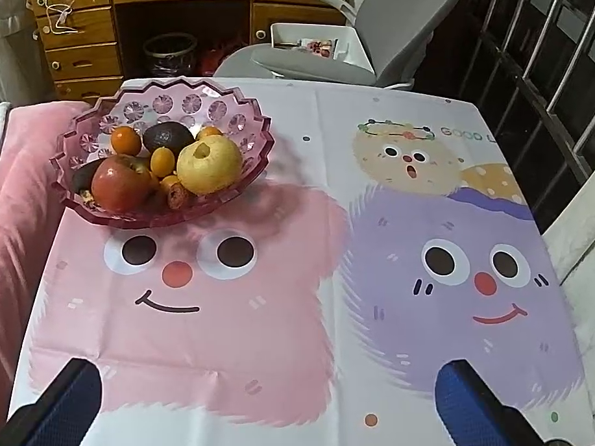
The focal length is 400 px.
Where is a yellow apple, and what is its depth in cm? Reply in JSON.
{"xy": [209, 165], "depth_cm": 41.5}
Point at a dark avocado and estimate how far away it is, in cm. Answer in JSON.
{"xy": [167, 135], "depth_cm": 49.0}
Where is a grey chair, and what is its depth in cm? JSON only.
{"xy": [409, 5], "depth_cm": 70.2}
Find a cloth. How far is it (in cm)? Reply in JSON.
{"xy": [429, 265], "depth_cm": 45.4}
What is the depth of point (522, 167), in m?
0.695
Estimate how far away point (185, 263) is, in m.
0.445
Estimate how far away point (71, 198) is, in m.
0.405
